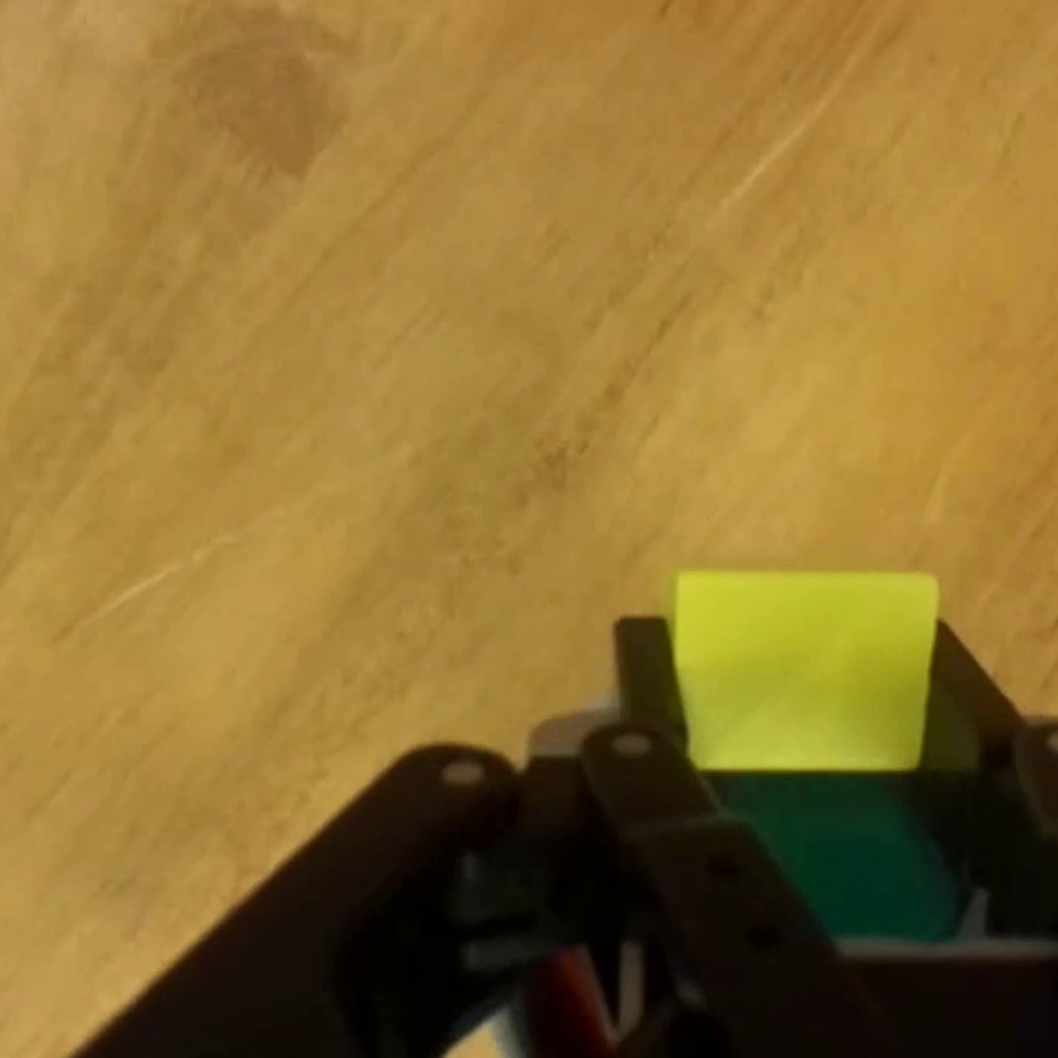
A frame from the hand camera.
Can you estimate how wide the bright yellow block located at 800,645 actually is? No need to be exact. 3 cm wide.
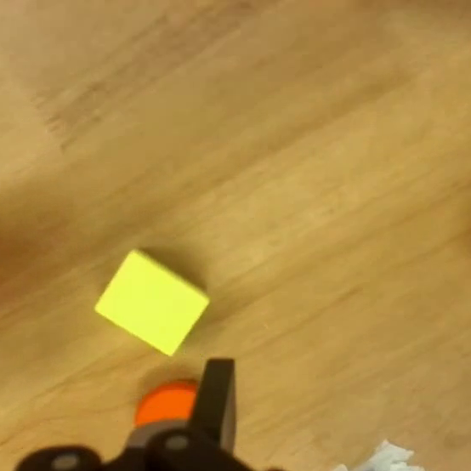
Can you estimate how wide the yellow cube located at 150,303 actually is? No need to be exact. 3 cm wide.
